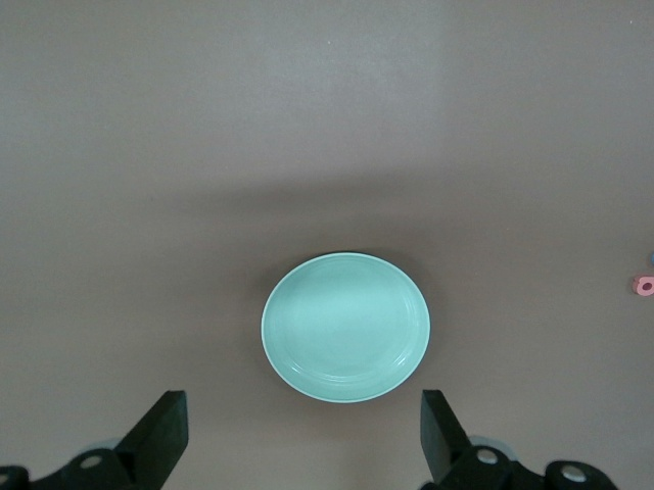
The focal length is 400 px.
Query: Estimate the real-world distance between the green plate at x=344, y=327 and the point at x=463, y=207. [metres] Use a full sentence.
Result: The green plate at x=344, y=327 and the point at x=463, y=207 sit about 0.198 metres from each other.
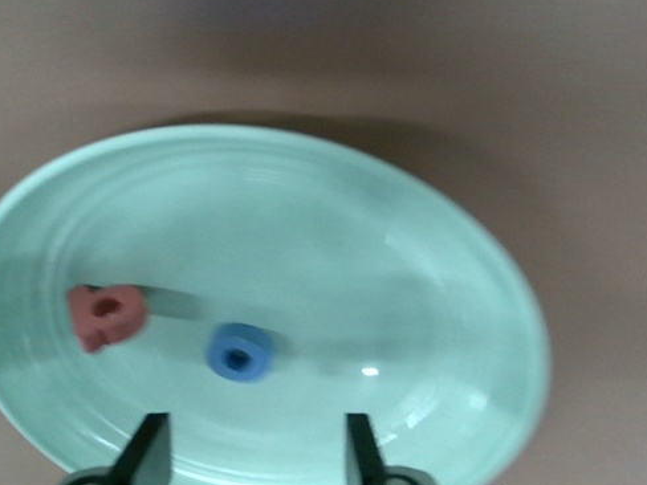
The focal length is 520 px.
Query: Estimate the real-world distance between the point at x=277, y=451 and the green plate at x=418, y=265. [metres] Use a full sentence.
Result: The point at x=277, y=451 and the green plate at x=418, y=265 sit about 0.113 metres from each other.
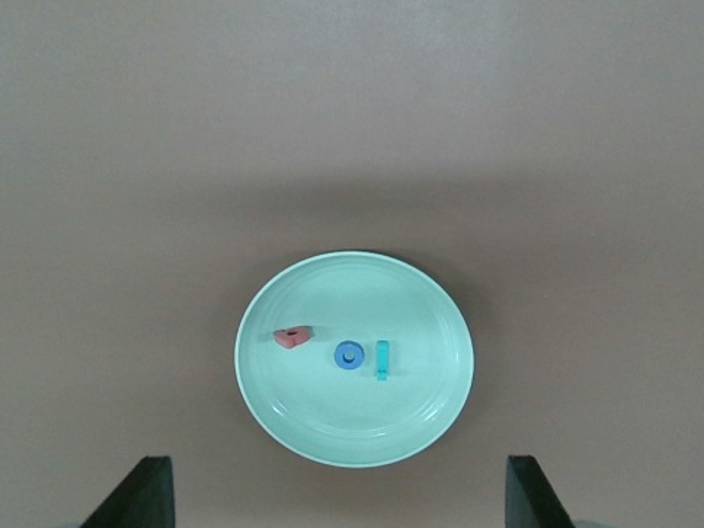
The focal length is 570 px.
Query: Estimate the real-world distance between the point at x=88, y=453 and the green plate at x=342, y=426. [metres] Use a full sentence.
Result: The point at x=88, y=453 and the green plate at x=342, y=426 sit about 0.243 metres from each other.
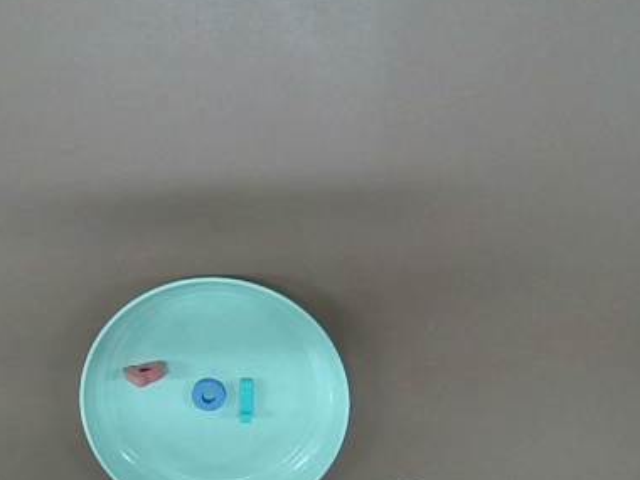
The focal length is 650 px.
Query: Estimate the real-world distance between the green plate at x=117, y=432 and the point at x=256, y=268. [metres] Use a full sentence.
Result: The green plate at x=117, y=432 and the point at x=256, y=268 sit about 0.165 metres from each other.
